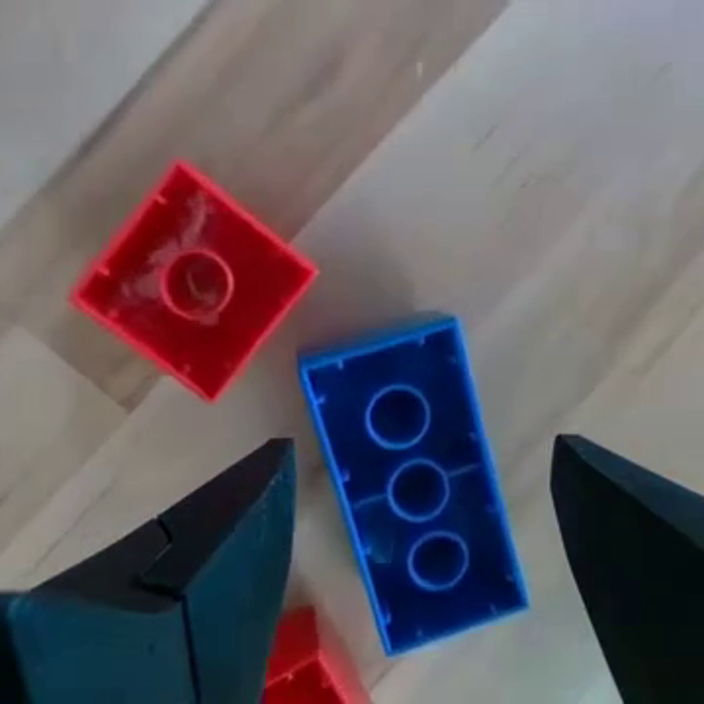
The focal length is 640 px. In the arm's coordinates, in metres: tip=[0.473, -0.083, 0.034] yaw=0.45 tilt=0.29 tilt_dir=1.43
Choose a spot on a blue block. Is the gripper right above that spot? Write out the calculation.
Blue block: pixel (413, 480)
Where the gripper would land: (407, 433)
Offset right in the picture ≈ 0.001 m
Offset up in the picture ≈ -0.011 m
Picture right, in the arm's axes = (cos(yaw), sin(yaw)) = (cos(0.45), sin(0.45)) = (0.900, 0.435)
Picture up, in the arm's axes = (-sin(yaw), cos(yaw)) = (-0.435, 0.900)
Move = offset right × picture right + offset up × picture up = 0.001 × (0.900, 0.435) + (-0.011) × (-0.435, 0.900) = (0.006, -0.009) m
Target = tip + move = (0.473, -0.083) + (0.006, -0.009) = (0.479, -0.092) m
Distance to move = √(0.006² + (-0.009)²) = 0.011 m
Lined up (within 0.02 m)? 0.011 < 0.02, so yes
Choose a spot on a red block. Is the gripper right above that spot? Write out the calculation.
Red block: pixel (192, 278)
Where the gripper would land: (407, 433)
Offset right in the picture ≈ -0.042 m
Offset up in the picture ≈ 0.031 m
Picture right, in the arm's axes = (cos(yaw), sin(yaw)) = (cos(0.45), sin(0.45)) = (0.900, 0.435)
Picture up, in the arm's axes = (-sin(yaw), cos(yaw)) = (-0.435, 0.900)
Move = offset right × picture right + offset up × picture up = -0.042 × (0.900, 0.435) + 0.031 × (-0.435, 0.900) = (-0.051, 0.010) m
Target = tip + move = (0.473, -0.083) + (-0.051, 0.010) = (0.422, -0.073) m
Distance to move = √((-0.051)² + 0.010²) = 0.052 m
Lined up (within 0.02 m)? 0.052 ≥ 0.02, so no
